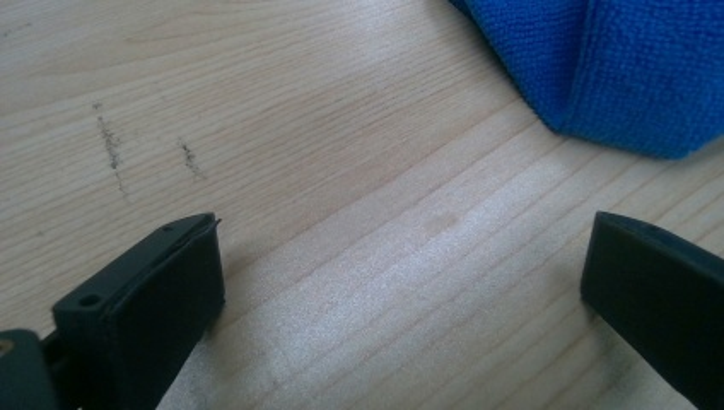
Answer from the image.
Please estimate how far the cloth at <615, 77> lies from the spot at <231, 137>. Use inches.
Approximately 4.5 inches.

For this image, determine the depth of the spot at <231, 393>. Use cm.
Estimated at 8.6 centimetres.

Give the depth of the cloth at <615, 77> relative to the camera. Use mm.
Around 102 millimetres.

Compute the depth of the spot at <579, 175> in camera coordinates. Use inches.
I'd say 4.4 inches.

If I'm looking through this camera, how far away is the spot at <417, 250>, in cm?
About 10.1 centimetres from the camera.

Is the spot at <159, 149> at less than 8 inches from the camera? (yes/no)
yes

